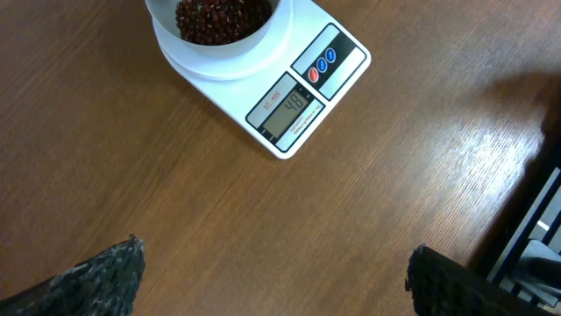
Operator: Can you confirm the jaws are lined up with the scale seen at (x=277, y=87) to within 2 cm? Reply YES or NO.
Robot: YES.
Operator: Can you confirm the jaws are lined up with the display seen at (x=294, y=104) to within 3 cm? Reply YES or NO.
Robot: YES.
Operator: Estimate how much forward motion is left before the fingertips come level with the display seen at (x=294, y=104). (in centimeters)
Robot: 22 cm.
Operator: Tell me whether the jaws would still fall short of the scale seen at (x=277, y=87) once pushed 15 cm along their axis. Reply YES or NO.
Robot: YES.
